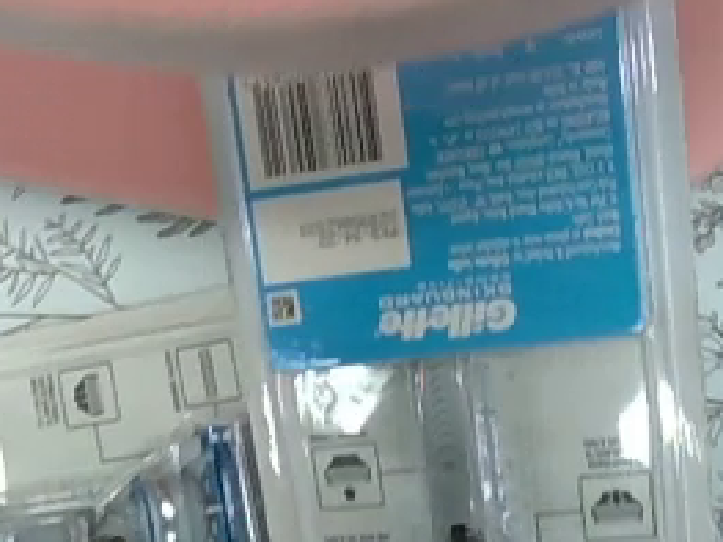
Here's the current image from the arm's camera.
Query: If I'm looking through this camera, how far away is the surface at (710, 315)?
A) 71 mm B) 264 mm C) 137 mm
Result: B
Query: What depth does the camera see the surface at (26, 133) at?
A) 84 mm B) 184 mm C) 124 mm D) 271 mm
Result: D
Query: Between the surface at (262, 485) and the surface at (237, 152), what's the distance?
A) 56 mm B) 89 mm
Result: B
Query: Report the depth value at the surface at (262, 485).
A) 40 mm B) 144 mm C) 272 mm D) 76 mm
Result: C
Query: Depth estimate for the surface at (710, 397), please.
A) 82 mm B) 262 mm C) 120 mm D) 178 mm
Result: B
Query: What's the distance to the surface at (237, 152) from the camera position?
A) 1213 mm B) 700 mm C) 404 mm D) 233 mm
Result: D
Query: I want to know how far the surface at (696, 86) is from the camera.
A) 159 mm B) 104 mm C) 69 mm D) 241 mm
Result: D
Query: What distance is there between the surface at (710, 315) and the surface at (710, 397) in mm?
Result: 20 mm
